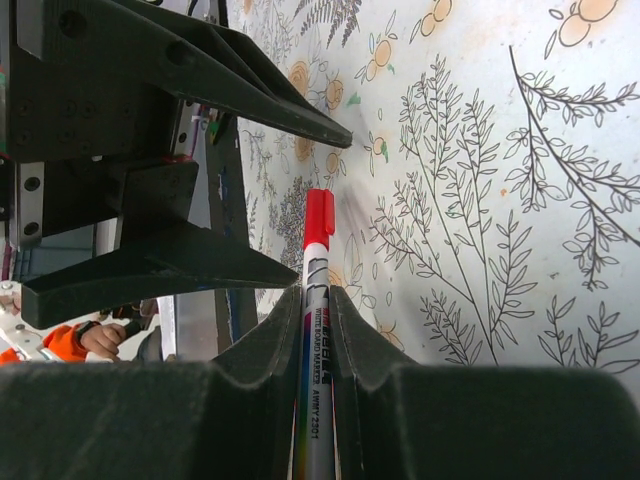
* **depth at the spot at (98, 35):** 119 mm
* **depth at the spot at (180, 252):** 203 mm
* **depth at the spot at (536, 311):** 111 mm
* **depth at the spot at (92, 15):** 116 mm
